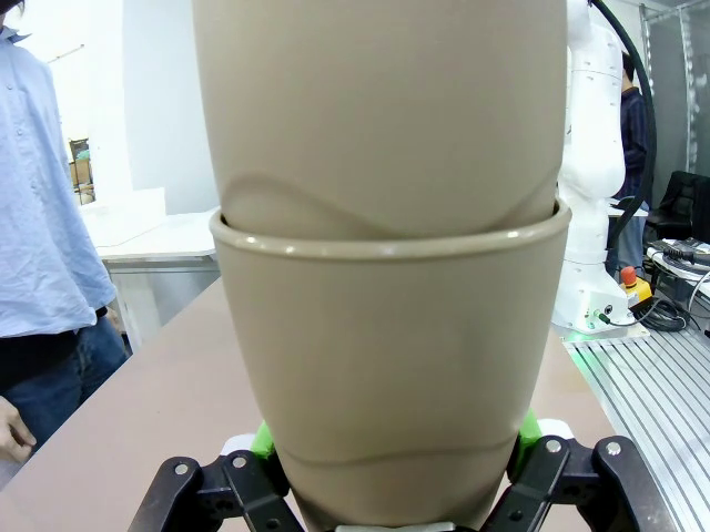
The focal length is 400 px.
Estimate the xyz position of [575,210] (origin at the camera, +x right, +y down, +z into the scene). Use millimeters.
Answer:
(446, -127, 729)

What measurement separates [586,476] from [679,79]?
416.1 centimetres

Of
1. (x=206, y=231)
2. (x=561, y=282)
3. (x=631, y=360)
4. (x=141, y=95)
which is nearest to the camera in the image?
(x=631, y=360)

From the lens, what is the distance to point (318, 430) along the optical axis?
75mm

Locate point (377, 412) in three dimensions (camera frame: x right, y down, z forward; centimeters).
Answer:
(0.4, 2.5, 7.0)

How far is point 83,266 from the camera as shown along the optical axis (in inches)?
23.98

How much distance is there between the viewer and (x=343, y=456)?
7.7cm

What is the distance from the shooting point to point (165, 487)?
8.1 centimetres

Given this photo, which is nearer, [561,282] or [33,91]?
[33,91]

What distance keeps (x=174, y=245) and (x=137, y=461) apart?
3.085 ft

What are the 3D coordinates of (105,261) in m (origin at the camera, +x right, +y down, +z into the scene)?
(-0.806, -0.037, 1.128)

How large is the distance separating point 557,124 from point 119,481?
411 millimetres

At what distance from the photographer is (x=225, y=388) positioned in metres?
0.45

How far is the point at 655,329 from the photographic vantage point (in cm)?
74.9

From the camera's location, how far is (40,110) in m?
0.51

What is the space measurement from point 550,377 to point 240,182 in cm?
46.0

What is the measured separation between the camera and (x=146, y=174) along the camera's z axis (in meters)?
1.89

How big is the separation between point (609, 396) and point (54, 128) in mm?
1106

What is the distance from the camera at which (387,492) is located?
3.18 inches

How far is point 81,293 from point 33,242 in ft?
0.49

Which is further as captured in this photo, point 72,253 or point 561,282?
point 561,282

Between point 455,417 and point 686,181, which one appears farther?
point 686,181

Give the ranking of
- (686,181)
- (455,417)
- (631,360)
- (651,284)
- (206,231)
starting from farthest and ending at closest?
(686,181) > (206,231) > (651,284) > (631,360) > (455,417)
